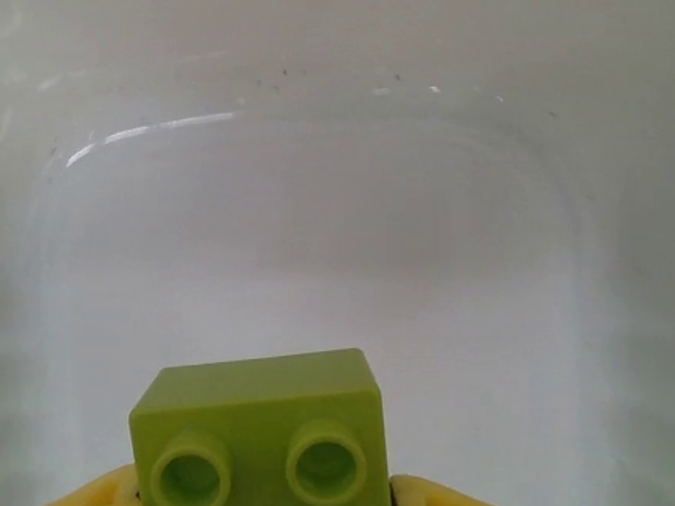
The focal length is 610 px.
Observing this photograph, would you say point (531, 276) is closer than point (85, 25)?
No

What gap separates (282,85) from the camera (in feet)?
0.430

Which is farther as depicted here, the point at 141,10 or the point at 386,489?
the point at 141,10

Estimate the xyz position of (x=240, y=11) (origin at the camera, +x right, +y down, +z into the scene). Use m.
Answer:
(-0.017, -0.042, 0.106)

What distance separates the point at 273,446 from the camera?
70mm

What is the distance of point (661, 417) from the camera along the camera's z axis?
0.128m

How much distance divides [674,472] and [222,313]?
10.2 cm

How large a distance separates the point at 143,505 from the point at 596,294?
102mm

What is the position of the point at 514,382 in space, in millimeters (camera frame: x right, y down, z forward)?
(39, 29, 135)

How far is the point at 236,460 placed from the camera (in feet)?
0.228

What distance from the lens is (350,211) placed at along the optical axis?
136 mm

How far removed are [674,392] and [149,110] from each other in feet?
0.405

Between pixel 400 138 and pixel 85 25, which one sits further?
pixel 400 138

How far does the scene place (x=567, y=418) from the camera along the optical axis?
13.4cm

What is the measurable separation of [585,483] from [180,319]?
9.8cm

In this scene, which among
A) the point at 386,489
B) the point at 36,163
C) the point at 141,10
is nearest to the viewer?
the point at 386,489

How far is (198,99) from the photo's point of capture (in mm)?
132

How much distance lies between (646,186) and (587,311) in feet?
0.095

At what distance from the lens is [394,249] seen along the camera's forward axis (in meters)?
0.136

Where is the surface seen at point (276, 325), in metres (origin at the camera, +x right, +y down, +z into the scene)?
(-0.014, 0.017, 0.139)

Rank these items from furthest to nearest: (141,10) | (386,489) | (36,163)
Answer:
(36,163) > (141,10) > (386,489)

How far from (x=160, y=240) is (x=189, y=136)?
2.5 cm

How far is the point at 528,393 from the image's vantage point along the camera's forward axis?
13.5cm
